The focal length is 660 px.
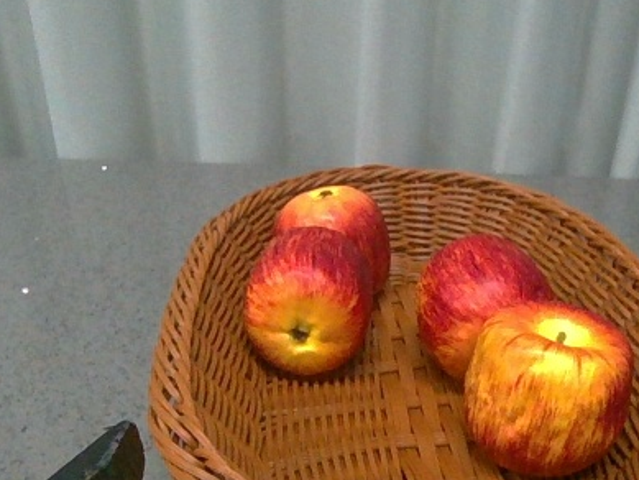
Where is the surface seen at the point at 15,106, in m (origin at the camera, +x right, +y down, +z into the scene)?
(-0.325, -0.142, 0.727)

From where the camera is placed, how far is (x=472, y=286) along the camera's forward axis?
0.303 meters

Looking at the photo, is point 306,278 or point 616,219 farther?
point 616,219

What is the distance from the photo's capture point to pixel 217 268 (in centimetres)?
35.6

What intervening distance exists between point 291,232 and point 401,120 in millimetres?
359

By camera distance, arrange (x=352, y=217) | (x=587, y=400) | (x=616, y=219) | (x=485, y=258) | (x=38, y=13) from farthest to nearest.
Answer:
1. (x=38, y=13)
2. (x=616, y=219)
3. (x=352, y=217)
4. (x=485, y=258)
5. (x=587, y=400)

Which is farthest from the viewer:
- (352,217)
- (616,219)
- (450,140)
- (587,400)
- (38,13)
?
(450,140)

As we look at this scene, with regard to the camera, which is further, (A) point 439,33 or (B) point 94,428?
(A) point 439,33

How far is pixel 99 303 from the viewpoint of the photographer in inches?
16.98

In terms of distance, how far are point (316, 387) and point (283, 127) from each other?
0.419 m

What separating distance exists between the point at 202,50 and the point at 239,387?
422 mm

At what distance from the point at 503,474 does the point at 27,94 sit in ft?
2.081

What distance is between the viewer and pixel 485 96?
664 mm

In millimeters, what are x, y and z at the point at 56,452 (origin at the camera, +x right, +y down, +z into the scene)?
(-123, 100, 305)

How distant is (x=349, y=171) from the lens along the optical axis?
0.461 metres

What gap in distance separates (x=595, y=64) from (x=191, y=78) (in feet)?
1.302

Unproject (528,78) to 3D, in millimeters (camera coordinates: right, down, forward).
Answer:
(199, -153, 628)

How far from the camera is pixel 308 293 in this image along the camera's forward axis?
0.310 metres

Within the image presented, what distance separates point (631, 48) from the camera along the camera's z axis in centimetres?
63.1

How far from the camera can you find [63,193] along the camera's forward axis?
609mm

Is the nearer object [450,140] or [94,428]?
[94,428]

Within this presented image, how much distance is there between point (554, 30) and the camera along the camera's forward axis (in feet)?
2.025

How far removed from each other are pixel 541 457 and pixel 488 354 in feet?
0.150
